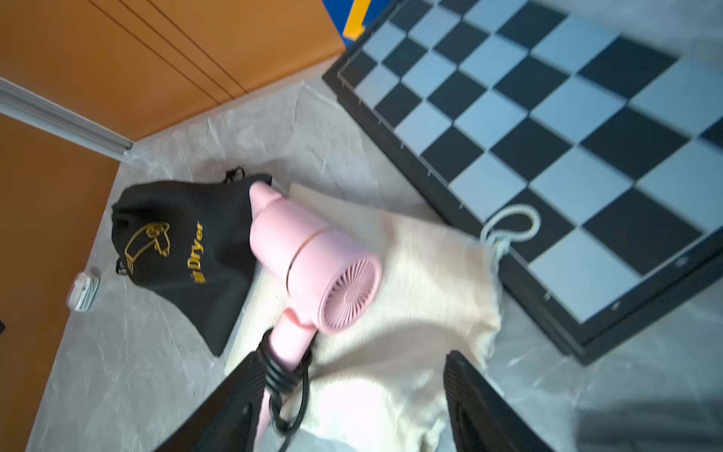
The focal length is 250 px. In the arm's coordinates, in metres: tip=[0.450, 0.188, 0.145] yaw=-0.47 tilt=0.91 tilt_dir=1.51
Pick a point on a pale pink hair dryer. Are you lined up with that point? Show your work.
Pale pink hair dryer: at (327, 270)
Spot straight below the gripper: (424, 342)
Error right in the image ≈ -0.047 m
Error up in the image ≈ 0.044 m
Image right, in the arm's axes = (cos(yaw), sin(yaw)) = (cos(-0.47), sin(-0.47)) = (0.892, -0.453)
Image up, in the arm's axes = (-sin(yaw), cos(yaw)) = (0.453, 0.892)
Move = error right × image right + error up × image up = -0.047 × (0.892, -0.453) + 0.044 × (0.453, 0.892) = (-0.022, 0.061) m
Goal = tip + move = (0.450, 0.188) + (-0.022, 0.061) = (0.428, 0.249) m
Distance to move = √((-0.022)² + 0.061²) = 0.065 m
Lined up (within 0.02 m)? 0.065 ≥ 0.02, so no
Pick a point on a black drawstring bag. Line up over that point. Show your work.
Black drawstring bag: at (182, 225)
Spot straight below the gripper: (424, 342)
Error right in the image ≈ -0.235 m
Error up in the image ≈ 0.102 m
Image right, in the arm's axes = (cos(yaw), sin(yaw)) = (cos(-0.47), sin(-0.47)) = (0.892, -0.453)
Image up, in the arm's axes = (-sin(yaw), cos(yaw)) = (0.453, 0.892)
Move = error right × image right + error up × image up = -0.235 × (0.892, -0.453) + 0.102 × (0.453, 0.892) = (-0.163, 0.197) m
Goal = tip + move = (0.450, 0.188) + (-0.163, 0.197) = (0.287, 0.385) m
Distance to move = √((-0.163)² + 0.197²) = 0.256 m
Lined up already (within 0.02 m)? 0.256 ≥ 0.02, so no
